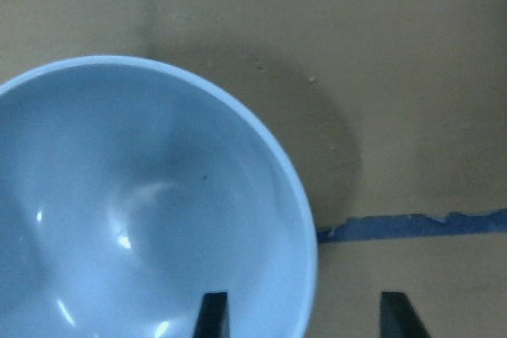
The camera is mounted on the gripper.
End effector frame, image vertical: up or down toward the bowl near x=108, y=189?
Answer:
Aiming the end effector at the bowl near x=108, y=189 requires, in the camera image, a move up.
Where is the bowl near x=108, y=189 left-right relative to the gripper fingers, and how far?
Answer:
The horizontal offset in the image from the tool tip to the bowl near x=108, y=189 is 7.9 centimeters left.
Along the approach axis, how far is the bowl near x=108, y=189 ahead of the jaws?
Answer:
Along the gripper's pointing direction, the bowl near x=108, y=189 lies ahead of the fingertips by 5.8 centimeters.
